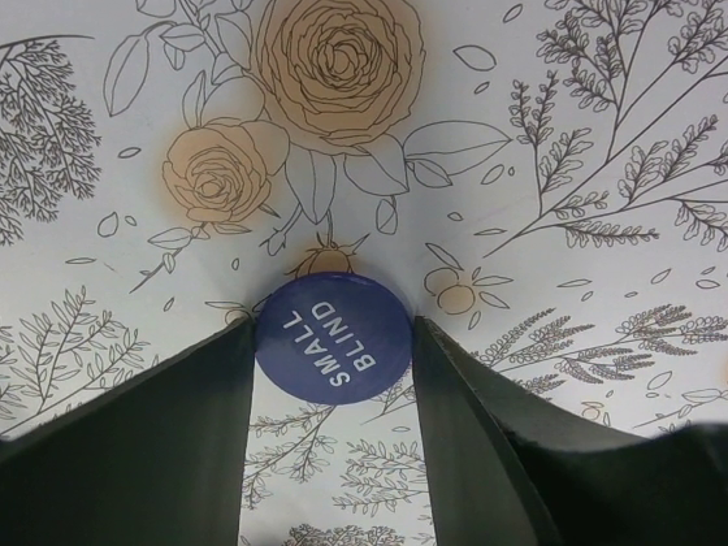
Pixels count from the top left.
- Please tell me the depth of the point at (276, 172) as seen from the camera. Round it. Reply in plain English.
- The camera is 13 centimetres from the point at (276, 172).
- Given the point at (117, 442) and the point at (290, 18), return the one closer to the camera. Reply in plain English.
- The point at (117, 442) is closer to the camera.
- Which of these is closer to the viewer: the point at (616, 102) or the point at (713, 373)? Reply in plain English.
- The nearer one is the point at (616, 102).
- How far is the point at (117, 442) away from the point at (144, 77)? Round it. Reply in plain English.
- They're about 9 centimetres apart.
